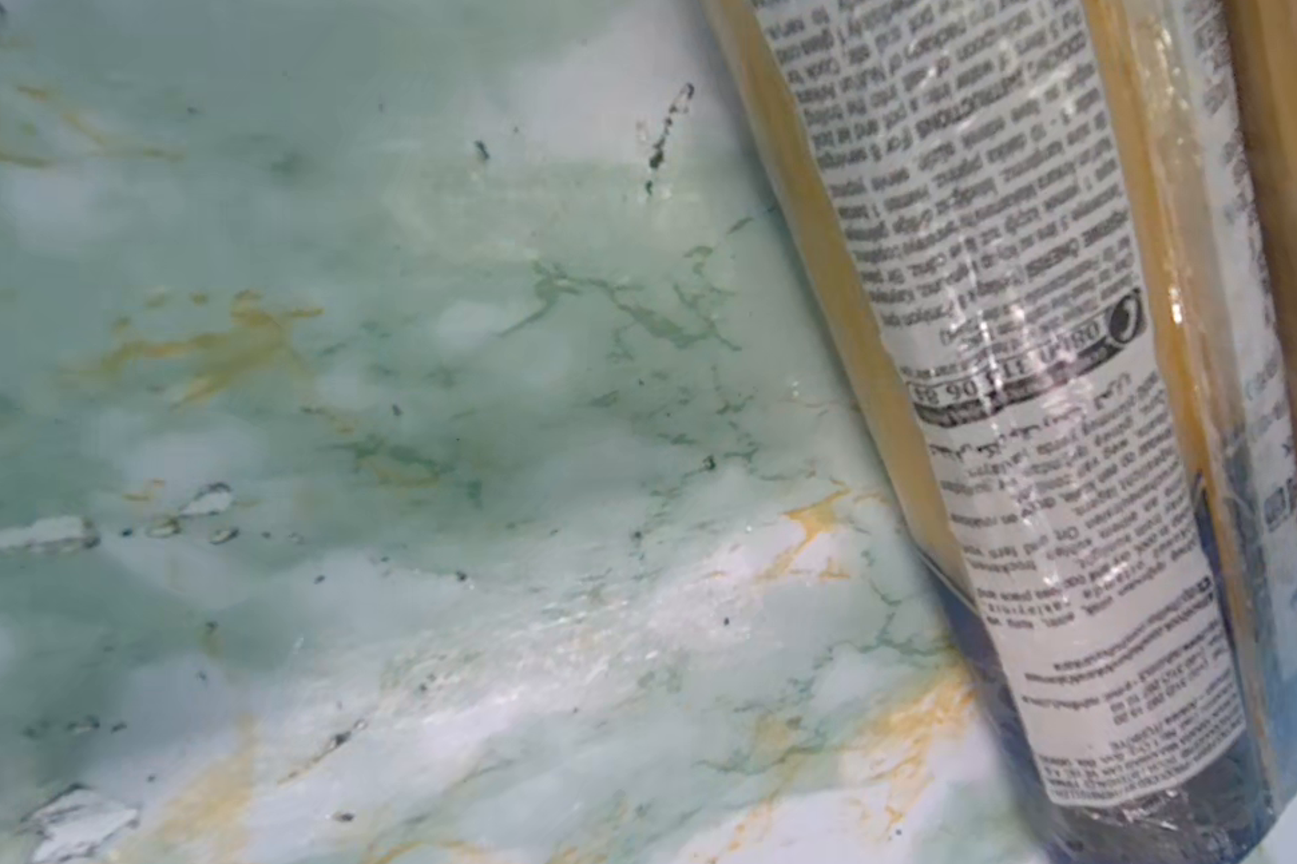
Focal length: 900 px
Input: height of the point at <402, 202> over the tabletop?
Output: 0.0 cm
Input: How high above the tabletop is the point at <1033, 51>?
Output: 3.5 cm
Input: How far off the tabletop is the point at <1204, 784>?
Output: 3.1 cm
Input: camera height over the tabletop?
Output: 12.2 cm
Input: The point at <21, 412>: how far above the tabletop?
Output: 0.0 cm
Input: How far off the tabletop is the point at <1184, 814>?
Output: 3.0 cm
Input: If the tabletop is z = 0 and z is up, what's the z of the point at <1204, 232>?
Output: 3.4 cm
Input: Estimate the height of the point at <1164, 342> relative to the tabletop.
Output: 3.5 cm
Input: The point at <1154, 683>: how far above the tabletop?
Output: 3.1 cm
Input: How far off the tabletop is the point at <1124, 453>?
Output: 3.3 cm
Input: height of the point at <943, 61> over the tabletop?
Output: 3.2 cm
